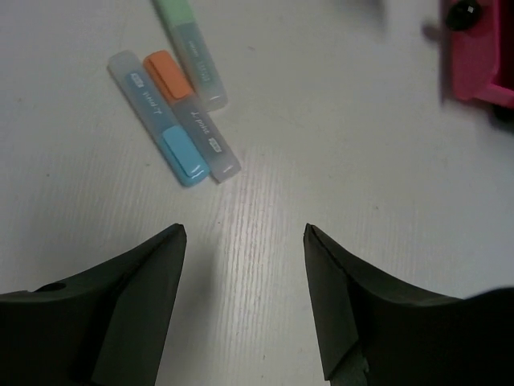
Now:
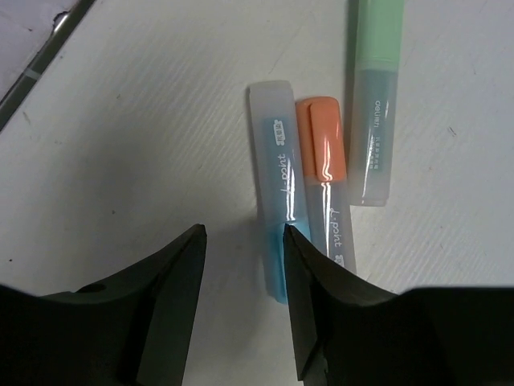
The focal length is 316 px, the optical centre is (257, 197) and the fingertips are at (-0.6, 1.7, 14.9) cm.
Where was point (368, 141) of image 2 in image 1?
[197, 67]
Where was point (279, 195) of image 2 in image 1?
[154, 116]
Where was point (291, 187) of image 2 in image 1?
[160, 109]
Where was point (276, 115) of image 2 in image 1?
[131, 71]
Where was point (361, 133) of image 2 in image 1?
[190, 64]
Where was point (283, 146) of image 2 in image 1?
[143, 87]
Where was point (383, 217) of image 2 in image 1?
[232, 110]
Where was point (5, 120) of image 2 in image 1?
out of view
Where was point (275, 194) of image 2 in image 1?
[151, 116]
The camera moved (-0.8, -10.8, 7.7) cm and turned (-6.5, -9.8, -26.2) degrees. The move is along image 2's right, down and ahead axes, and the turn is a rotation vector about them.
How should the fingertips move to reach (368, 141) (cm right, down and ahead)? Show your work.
Same point in image 1: (197, 67)
Lens distortion: small
Without the rotation = (197, 67) rotated by (6.5, 9.8, 26.2) degrees = (323, 22)
Parallax in y = 22 - 141 = -119 px
Pixels from centre = 22 - 197 = -175 px
Depth = (focal length * move down - pixels from centre * move ahead) / parallax = (316 * (-10.8) - (-175) * 7.7) / (-119) = (-3412.8 - (-1347.5)) / (-119) = -2065.3 / (-119) = 17.4 cm
Right of the camera = (x - centre x) * depth / focal length = (368 - 257) * 17.4 / 316 = 6.1 cm
Down from the camera = (y - centre y) * depth / focal length = (141 - 197) * 17.4 / 316 = -3.1 cm
Offset = (right, down, depth) - fingertips = (6.1, -3.1, 17.4) - (-0.6, 1.7, 14.9) = (6.7, -4.8, 2.5) cm
Between the fingers? no
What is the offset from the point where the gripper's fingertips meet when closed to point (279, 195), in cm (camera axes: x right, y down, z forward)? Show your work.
Same point in image 1: (154, 116)
Lens distortion: small
Without the rotation = (154, 116) rotated by (6.5, 9.8, 26.2) degrees = (261, 55)
Parallax in y = 55 - 195 = -140 px
Pixels from centre = 55 - 197 = -142 px
Depth = (focal length * move down - pixels from centre * move ahead) / parallax = (316 * (-10.8) - (-142) * 7.7) / (-140) = (-3412.8 - (-1093.4)) / (-140) = -2319.4 / (-140) = 16.6 cm
Right of the camera = (x - centre x) * depth / focal length = (279 - 257) * 16.6 / 316 = 1.2 cm
Down from the camera = (y - centre y) * depth / focal length = (195 - 197) * 16.6 / 316 = -0.1 cm
Offset = (right, down, depth) - fingertips = (1.2, -0.1, 16.6) - (-0.6, 1.7, 14.9) = (1.8, -1.8, 1.7) cm
Between the fingers? no
